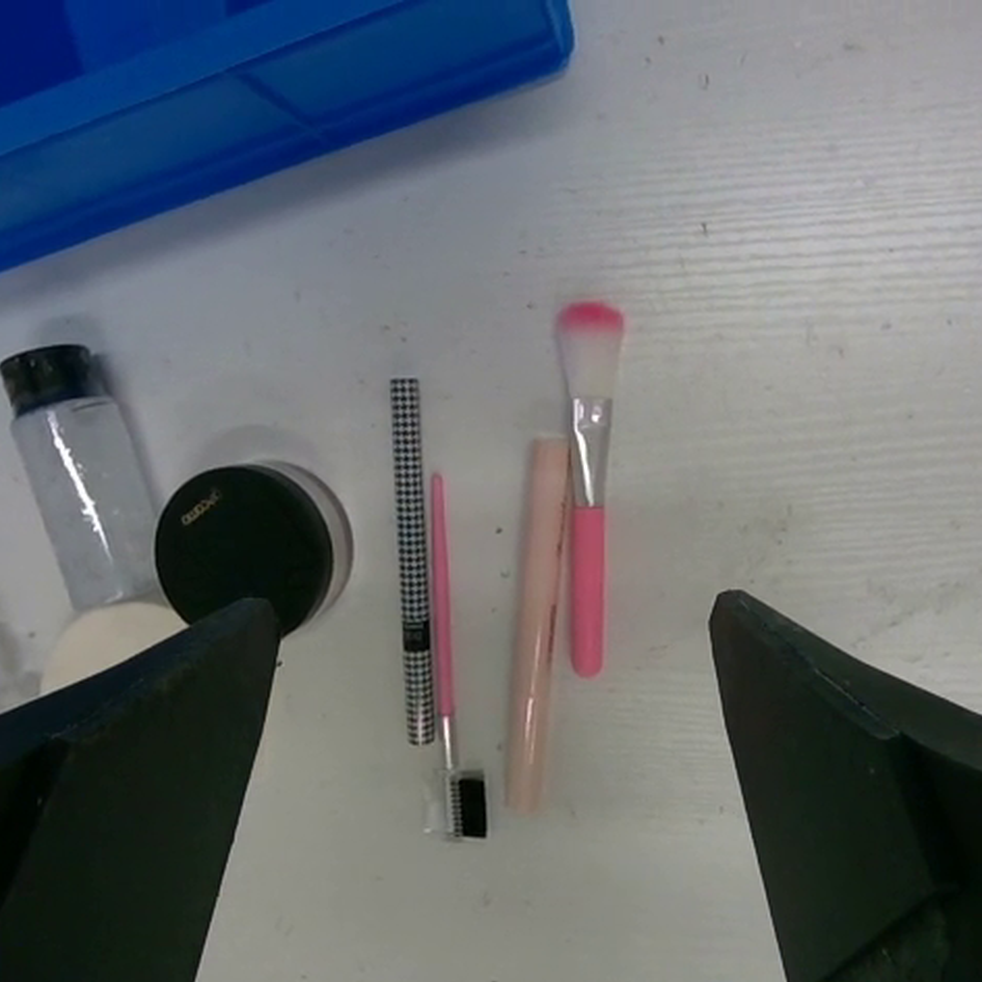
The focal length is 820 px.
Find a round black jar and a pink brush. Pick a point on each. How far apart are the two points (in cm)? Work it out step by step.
Round black jar: at (248, 544), depth ≈ 27.2 cm
Pink brush: at (586, 520), depth ≈ 27.1 cm
Offset across the image ≈ 11.2 cm
Depth offset = 27.2 - 27.1 = 0.1 cm
Straight-line distance = √(offset across the image² + depth offset²) = √(11.2² + 0.1²) = 11.2 cm
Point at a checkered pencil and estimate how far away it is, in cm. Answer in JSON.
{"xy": [407, 561], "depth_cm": 28.3}
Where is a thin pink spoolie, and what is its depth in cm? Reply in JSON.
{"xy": [441, 644], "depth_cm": 28.9}
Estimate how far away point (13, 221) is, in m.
0.269
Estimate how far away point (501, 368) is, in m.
0.275
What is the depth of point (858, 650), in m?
0.265
